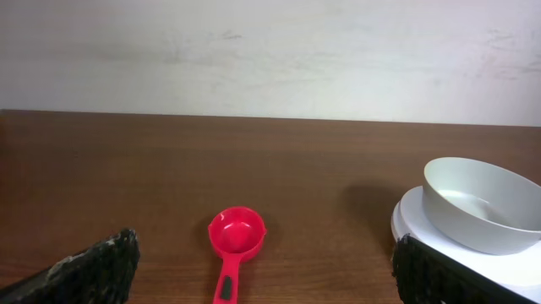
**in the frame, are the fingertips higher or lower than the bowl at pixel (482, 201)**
Lower

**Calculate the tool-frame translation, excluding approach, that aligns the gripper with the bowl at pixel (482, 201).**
25.4 cm to the right and 12.4 cm down

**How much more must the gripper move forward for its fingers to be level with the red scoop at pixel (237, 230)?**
Around 16.5 cm

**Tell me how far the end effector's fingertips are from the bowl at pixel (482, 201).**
Around 34.4 cm

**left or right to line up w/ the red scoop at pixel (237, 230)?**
Left

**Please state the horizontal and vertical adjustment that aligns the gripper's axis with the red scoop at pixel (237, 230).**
3.7 cm to the left and 14.1 cm down

